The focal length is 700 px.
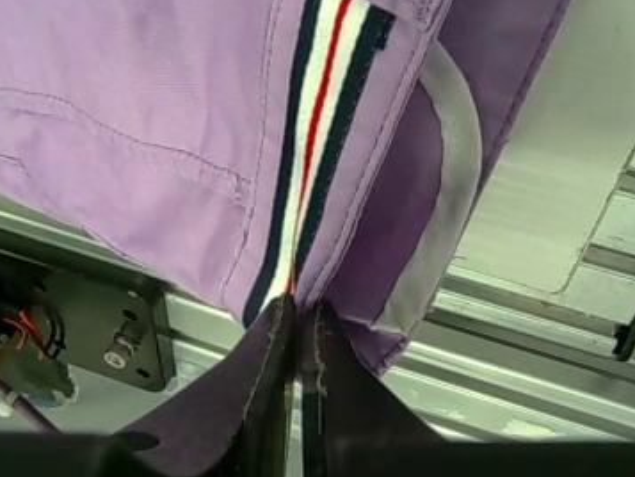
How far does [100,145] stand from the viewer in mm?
202

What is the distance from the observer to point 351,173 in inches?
5.36

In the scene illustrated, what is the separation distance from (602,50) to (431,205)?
4.9 centimetres

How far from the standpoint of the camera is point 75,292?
0.930ft

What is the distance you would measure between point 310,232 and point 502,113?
2.00 inches

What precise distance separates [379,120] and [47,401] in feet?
0.983

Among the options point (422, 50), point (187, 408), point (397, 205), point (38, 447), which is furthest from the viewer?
point (397, 205)

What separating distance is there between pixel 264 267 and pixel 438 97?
0.057m

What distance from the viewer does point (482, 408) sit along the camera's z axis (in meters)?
0.254

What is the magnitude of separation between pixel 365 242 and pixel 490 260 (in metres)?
0.057

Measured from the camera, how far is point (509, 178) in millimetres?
179

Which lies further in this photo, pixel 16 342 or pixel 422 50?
pixel 16 342

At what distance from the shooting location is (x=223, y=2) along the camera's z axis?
6.24 inches

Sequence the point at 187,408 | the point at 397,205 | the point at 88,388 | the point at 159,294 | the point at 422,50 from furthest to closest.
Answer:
the point at 88,388 > the point at 159,294 > the point at 397,205 > the point at 422,50 > the point at 187,408

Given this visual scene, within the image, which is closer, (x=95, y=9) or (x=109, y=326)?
(x=95, y=9)

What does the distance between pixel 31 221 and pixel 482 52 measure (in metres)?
0.197

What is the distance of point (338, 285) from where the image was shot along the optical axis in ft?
0.535

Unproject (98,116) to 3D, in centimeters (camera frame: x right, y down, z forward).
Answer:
(-6.2, -3.4, 19.7)

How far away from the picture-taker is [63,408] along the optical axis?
367mm

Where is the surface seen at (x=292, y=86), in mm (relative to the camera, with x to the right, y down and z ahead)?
(-5, -30, 138)

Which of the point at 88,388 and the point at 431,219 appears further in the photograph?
the point at 88,388

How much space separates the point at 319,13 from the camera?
0.428 ft

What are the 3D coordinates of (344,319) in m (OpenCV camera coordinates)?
(0.006, 0.019, 0.166)
